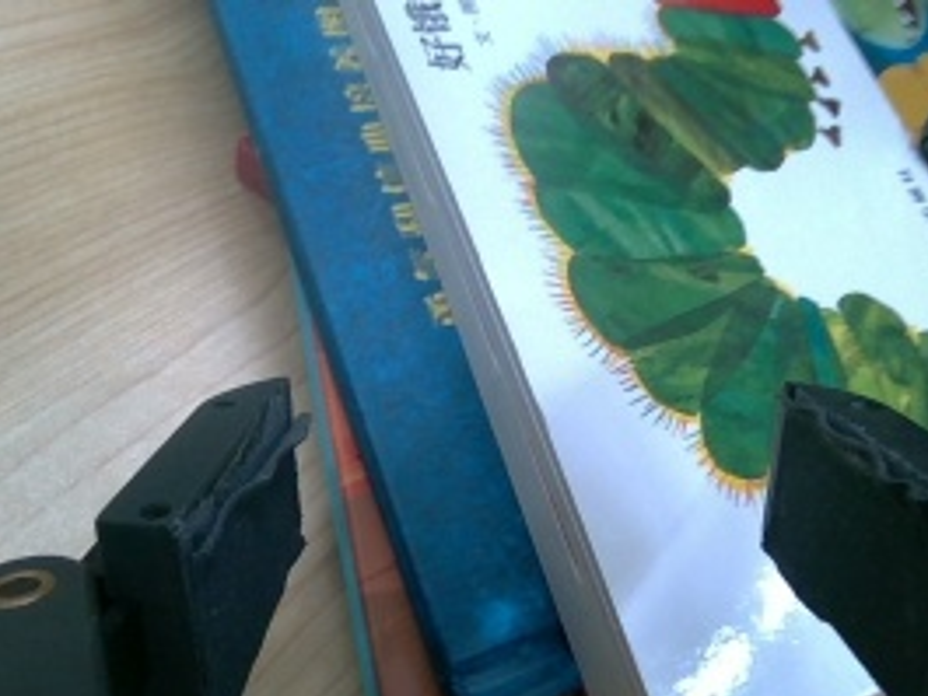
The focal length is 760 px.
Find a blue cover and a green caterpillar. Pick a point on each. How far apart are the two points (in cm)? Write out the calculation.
Blue cover: pixel (460, 540), depth: about 12.2 cm
Green caterpillar: pixel (635, 127), depth: about 14.6 cm
Gap across the image: about 8.3 cm
Depth gap = 14.6 - 12.2 = 2.4 cm
Distance = sqrt(gap across the image^2 + depth gap^2) = sqrt(8.3^2 + 2.4^2) = 8.6 cm
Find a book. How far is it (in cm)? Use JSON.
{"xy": [702, 243], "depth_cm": 13.7}
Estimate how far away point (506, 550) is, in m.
0.123
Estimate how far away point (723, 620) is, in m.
0.101
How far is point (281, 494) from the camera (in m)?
0.085
